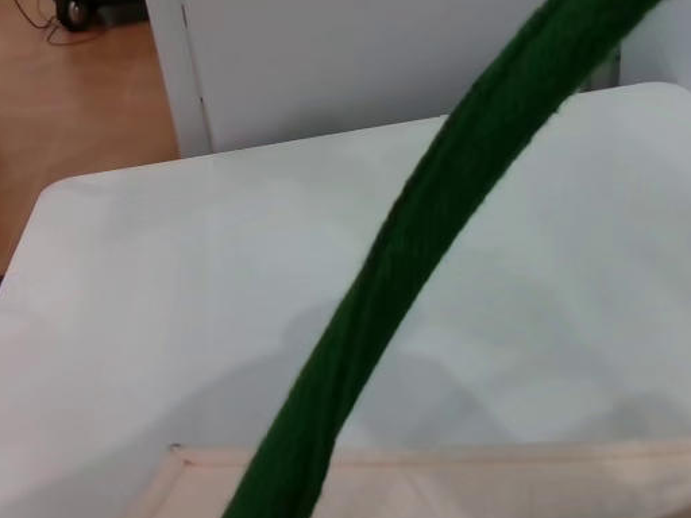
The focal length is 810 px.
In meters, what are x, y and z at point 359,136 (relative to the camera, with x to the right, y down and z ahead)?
(0.014, -0.119, 0.792)

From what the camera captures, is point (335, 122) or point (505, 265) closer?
point (505, 265)

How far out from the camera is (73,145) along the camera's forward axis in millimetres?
2370

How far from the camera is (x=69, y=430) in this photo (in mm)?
497

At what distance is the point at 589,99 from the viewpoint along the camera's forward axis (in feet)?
2.610

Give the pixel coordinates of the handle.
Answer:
[435, 262]

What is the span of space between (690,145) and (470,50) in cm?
23.8

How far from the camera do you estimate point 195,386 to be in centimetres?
51.5

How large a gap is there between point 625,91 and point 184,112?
432 mm

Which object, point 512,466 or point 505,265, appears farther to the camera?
point 505,265

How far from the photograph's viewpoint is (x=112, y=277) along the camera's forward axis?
633 mm

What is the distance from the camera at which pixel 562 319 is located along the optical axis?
522mm

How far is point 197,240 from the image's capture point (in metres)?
0.664

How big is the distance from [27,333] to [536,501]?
371 mm

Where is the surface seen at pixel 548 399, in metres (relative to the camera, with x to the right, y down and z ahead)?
(0.116, 0.081, 0.467)

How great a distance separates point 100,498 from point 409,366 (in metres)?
0.191

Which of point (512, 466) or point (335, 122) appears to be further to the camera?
point (335, 122)

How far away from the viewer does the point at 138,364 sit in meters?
0.540
